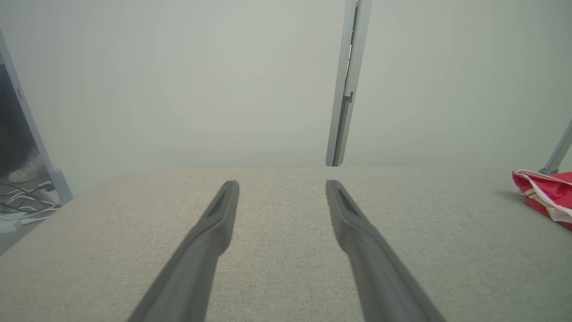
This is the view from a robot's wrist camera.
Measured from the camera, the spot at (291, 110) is 728 millimeters away.
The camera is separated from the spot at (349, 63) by 692 millimeters.
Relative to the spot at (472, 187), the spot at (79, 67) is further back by 192 millimeters.
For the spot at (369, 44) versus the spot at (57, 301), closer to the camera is the spot at (57, 301).
